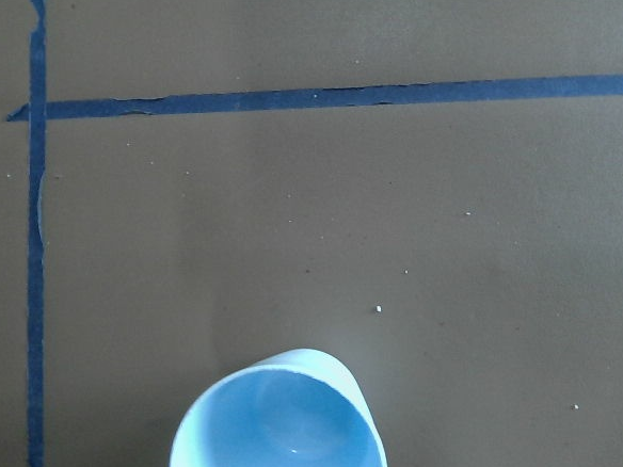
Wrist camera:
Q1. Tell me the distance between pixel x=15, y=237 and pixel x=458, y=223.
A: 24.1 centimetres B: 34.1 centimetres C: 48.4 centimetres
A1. A

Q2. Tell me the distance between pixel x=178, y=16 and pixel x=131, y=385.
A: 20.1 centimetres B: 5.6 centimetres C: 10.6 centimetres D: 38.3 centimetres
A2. A

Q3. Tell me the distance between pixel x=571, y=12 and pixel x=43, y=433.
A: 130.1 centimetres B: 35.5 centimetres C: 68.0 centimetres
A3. B

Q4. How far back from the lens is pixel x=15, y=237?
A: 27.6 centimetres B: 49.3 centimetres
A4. A

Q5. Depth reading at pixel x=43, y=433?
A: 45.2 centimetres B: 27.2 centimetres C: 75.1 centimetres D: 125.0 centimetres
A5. B

